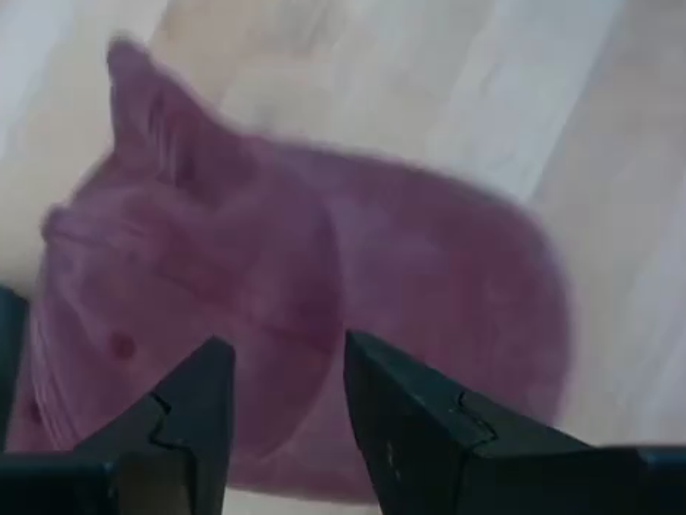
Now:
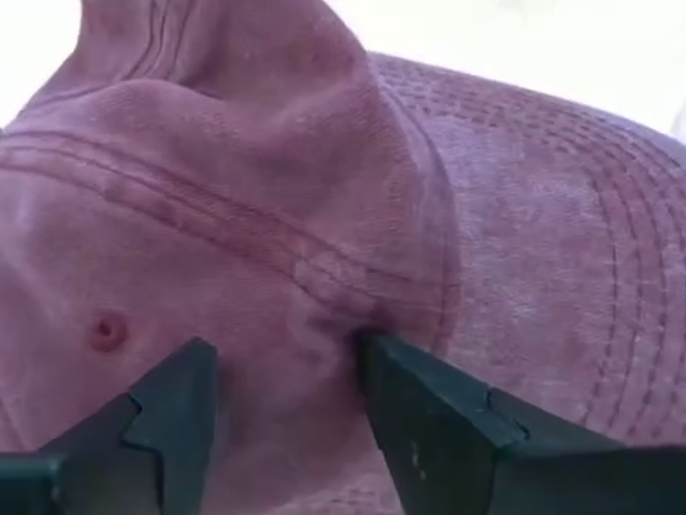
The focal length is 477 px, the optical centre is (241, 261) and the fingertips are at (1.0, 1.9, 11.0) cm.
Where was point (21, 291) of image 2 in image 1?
[73, 318]
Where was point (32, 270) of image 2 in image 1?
[81, 305]
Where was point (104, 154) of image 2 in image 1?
[125, 232]
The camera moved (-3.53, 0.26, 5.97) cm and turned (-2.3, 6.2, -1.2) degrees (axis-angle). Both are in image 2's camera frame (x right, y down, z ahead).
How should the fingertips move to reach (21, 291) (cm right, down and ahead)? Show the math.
Match in image 1: (73, 318)
Lens distortion: small
Corrected for the turn = (73, 318) rotated by (2.3, -6.2, 1.2) degrees = (12, 297)
Parallax in x = 12 - 21 = -9 px, too small to triangulate
Estimated depth ≈ 11.1 cm
Right of the camera = (x - centre x) × depth / focal length = (21 - 241) × 11.1 / 477 = -5.1 cm
Down from the camera = (y - centre y) × depth / focal length = (291 - 261) × 11.1 / 477 = 0.7 cm
Offset = (right, down, depth) - fingertips = (-5.1, 0.7, 11.1) - (1.0, 1.9, 11.0) = (-6.1, -1.2, 0.1) cm
Is that point where the fingertips would close? no
